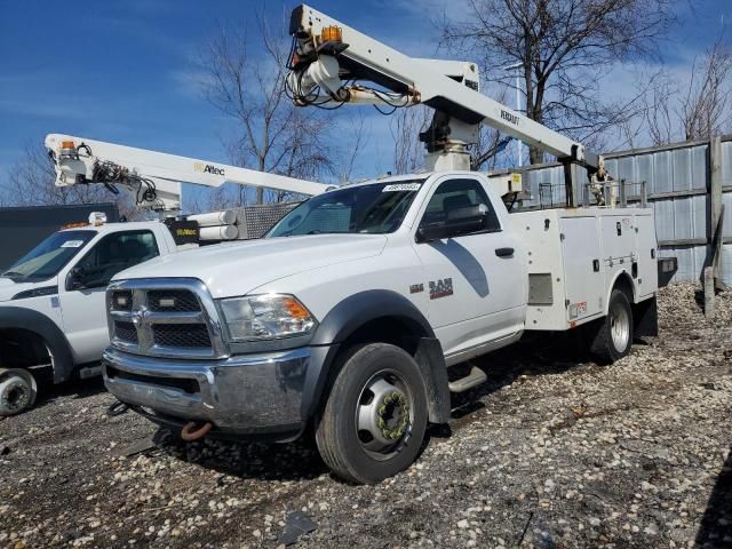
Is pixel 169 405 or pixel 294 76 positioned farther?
pixel 294 76

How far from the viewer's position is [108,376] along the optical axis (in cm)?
410

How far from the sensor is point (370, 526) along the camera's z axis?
3.29 metres

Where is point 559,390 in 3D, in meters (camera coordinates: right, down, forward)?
(1.89, 1.13, 5.74)

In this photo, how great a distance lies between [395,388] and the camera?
3.86 metres

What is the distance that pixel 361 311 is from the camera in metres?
3.62

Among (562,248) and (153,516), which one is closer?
(153,516)

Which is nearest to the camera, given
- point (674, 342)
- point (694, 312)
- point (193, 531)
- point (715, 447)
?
point (193, 531)

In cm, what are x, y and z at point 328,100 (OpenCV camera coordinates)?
(-35, -165, 557)

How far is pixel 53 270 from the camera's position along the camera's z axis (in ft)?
21.8

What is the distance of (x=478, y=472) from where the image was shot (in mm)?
3877

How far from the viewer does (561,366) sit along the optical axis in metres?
6.74

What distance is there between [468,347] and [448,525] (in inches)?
68.9

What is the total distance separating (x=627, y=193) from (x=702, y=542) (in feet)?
30.9

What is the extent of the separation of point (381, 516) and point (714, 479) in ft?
6.81

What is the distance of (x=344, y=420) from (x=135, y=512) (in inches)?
58.3

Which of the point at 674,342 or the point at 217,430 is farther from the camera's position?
the point at 674,342

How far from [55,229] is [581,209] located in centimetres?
1746

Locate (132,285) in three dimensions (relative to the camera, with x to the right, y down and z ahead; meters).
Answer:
(-1.52, 0.07, 3.83)

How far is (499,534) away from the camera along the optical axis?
10.3 ft

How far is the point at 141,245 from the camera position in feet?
24.0

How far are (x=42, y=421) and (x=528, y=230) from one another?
5.21 meters

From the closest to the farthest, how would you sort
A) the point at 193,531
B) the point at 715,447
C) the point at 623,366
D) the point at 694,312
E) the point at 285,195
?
the point at 193,531, the point at 715,447, the point at 623,366, the point at 694,312, the point at 285,195
